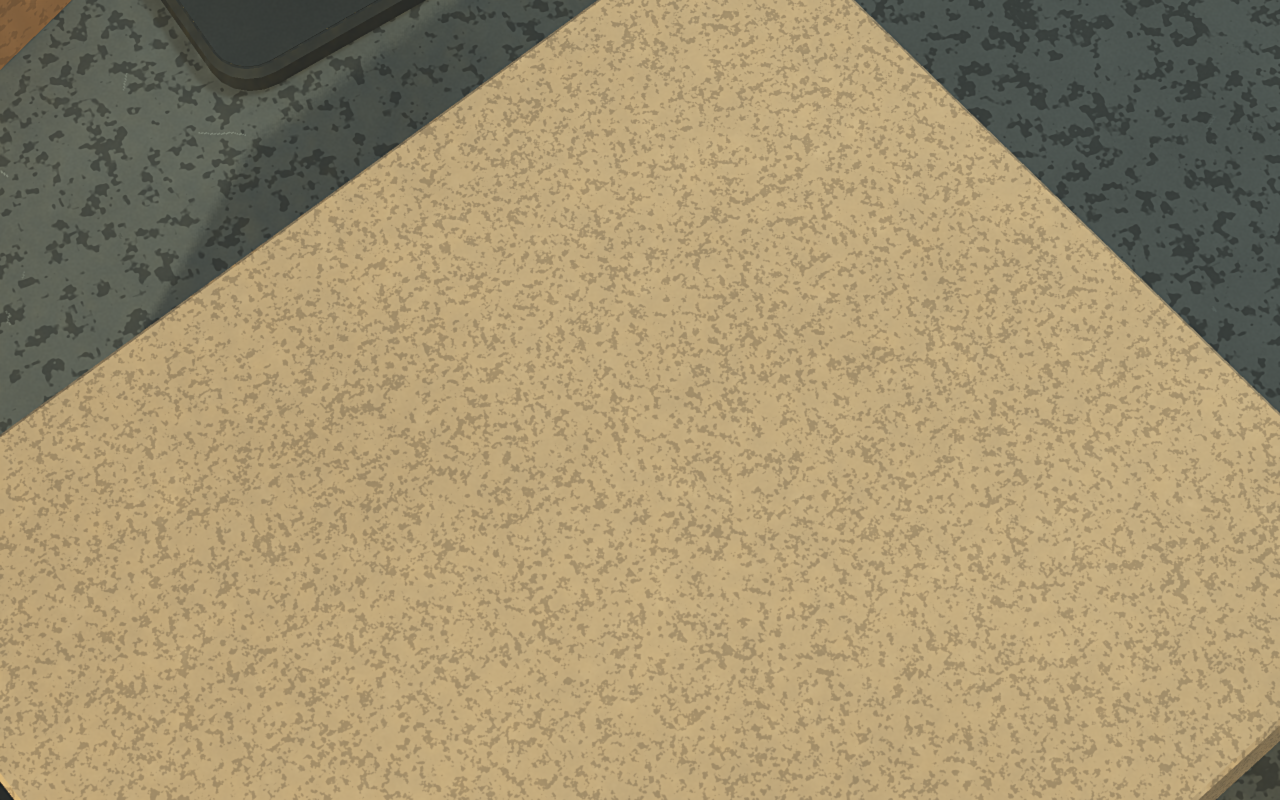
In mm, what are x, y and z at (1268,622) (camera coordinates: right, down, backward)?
(103, 36, -409)

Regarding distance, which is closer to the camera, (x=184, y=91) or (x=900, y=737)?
(x=900, y=737)

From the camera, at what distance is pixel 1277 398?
0.502 m

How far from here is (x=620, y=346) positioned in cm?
42.7

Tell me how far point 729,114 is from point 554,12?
0.103 m

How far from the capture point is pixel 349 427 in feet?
1.379

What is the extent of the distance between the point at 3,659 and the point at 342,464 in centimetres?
6.3

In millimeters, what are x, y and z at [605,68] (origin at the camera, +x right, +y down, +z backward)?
(-6, -60, -448)

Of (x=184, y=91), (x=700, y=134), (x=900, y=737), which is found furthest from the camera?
(x=184, y=91)

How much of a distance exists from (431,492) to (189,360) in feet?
0.158

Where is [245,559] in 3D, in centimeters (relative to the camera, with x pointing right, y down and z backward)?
(-6.5, 2.6, -41.1)

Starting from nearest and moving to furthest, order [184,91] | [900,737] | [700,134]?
1. [900,737]
2. [700,134]
3. [184,91]

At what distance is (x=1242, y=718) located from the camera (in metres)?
0.402

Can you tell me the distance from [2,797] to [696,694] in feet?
0.482

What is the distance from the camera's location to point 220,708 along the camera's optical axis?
15.79 inches

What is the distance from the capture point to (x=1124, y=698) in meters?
0.403

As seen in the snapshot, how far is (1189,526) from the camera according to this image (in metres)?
0.415

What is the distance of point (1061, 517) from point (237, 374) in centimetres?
14.1

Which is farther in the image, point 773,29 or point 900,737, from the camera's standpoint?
point 773,29

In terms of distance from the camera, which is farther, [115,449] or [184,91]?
[184,91]

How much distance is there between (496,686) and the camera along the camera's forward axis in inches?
15.87

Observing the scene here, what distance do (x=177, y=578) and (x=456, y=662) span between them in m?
0.048

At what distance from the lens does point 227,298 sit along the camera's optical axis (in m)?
0.429
